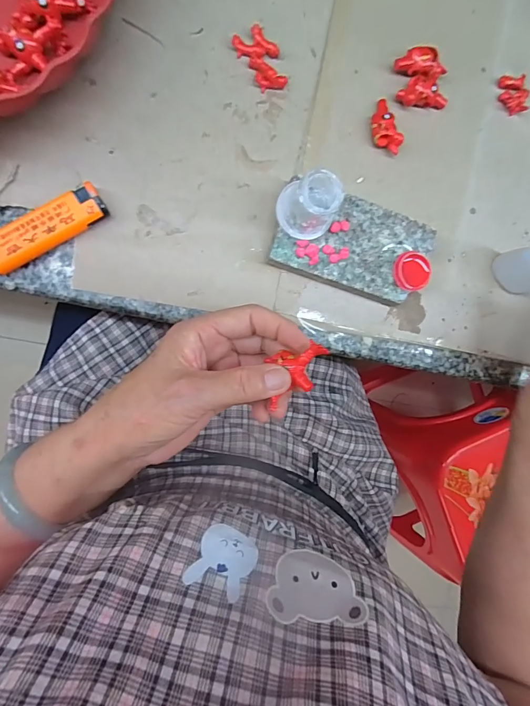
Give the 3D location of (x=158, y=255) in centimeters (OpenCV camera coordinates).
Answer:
(-7.3, -6.7, 25.5)

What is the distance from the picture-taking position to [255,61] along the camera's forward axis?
9.97 inches

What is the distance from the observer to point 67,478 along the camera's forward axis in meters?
0.21

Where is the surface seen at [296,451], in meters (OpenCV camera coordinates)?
(0.030, 0.093, 0.351)

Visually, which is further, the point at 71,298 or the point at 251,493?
the point at 251,493

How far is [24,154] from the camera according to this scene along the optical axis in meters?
0.24

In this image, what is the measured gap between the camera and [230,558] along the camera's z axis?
202 mm

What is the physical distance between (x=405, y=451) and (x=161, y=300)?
0.58 meters

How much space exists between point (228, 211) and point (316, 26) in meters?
0.14

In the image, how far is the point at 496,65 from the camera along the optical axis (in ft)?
0.94

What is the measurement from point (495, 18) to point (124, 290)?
0.35 metres

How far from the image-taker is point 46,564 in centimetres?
17.8

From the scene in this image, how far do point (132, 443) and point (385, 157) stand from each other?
0.26 m

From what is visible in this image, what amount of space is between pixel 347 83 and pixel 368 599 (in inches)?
13.15

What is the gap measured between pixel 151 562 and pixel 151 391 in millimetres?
87

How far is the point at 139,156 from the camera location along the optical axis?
0.824ft

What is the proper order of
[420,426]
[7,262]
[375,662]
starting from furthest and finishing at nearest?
[420,426], [7,262], [375,662]

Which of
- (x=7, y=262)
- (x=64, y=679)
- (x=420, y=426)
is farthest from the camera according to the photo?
(x=420, y=426)

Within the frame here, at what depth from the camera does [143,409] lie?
20.0 cm

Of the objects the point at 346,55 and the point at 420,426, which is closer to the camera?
the point at 346,55

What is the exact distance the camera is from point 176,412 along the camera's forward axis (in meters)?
0.20

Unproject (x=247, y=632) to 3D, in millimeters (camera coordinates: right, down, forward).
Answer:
(-8, 131, 174)

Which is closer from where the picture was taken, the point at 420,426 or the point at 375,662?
the point at 375,662
